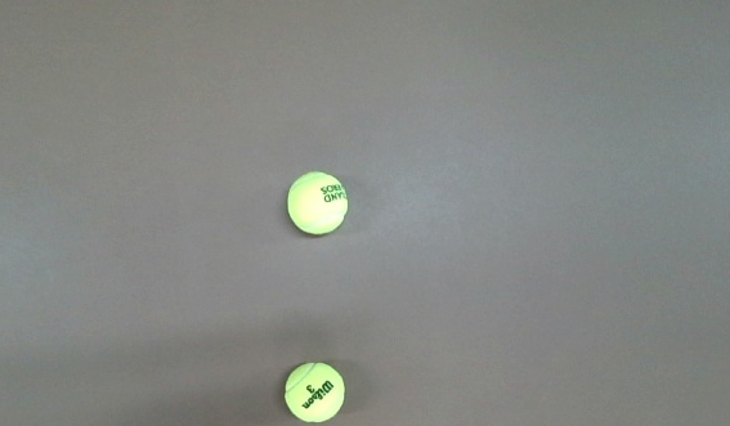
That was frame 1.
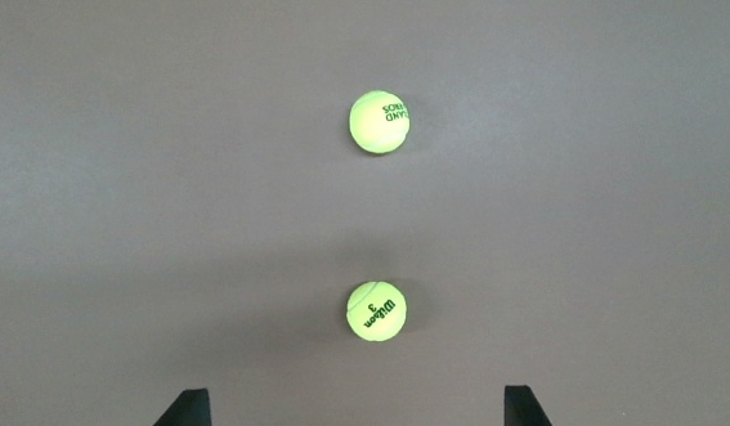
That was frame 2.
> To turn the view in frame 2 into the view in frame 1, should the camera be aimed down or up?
up
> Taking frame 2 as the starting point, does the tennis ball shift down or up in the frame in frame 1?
down
